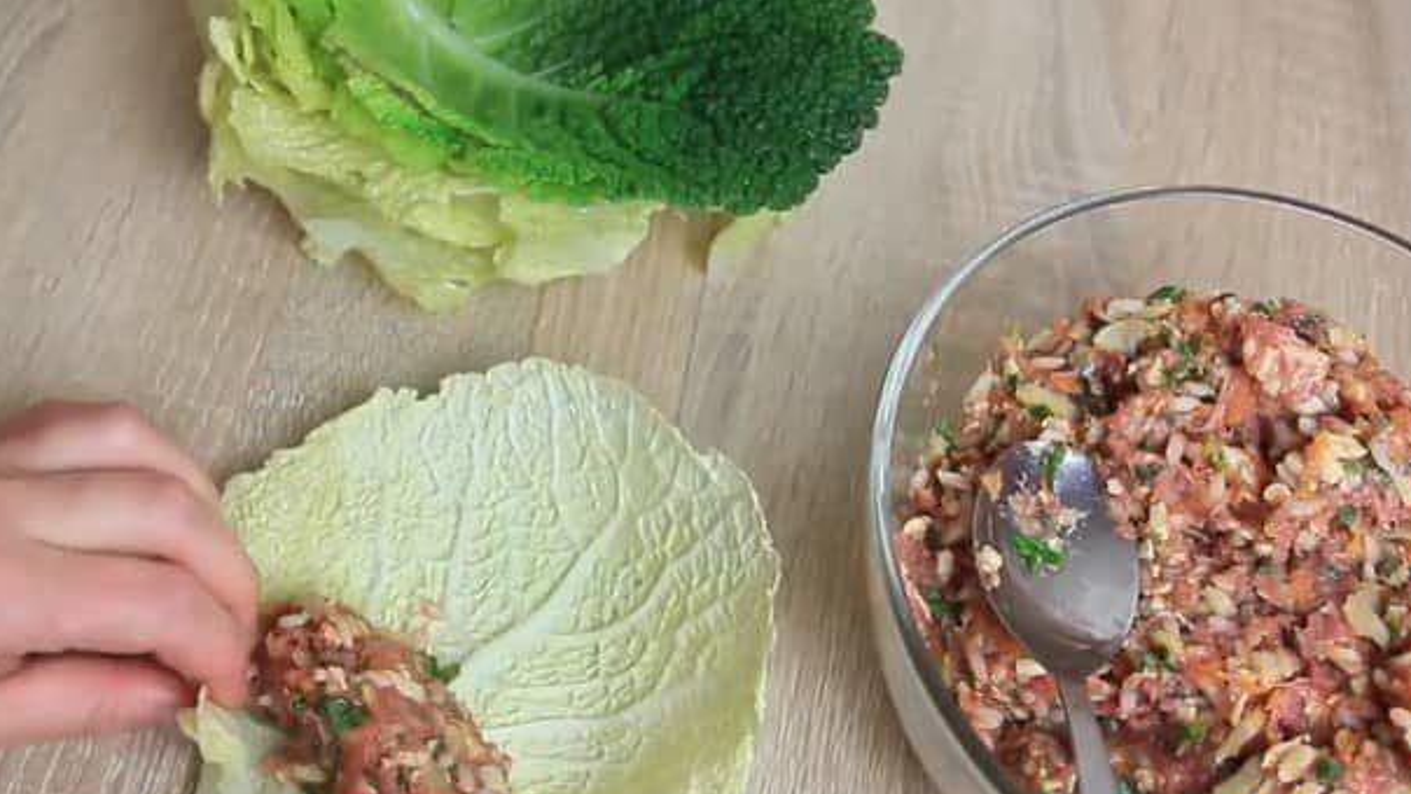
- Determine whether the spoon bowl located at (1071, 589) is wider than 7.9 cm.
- No
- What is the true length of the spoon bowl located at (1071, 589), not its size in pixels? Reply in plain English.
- Roughly 6.5 cm.
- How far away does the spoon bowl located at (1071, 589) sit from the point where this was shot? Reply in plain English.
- Approximately 67.6 cm.
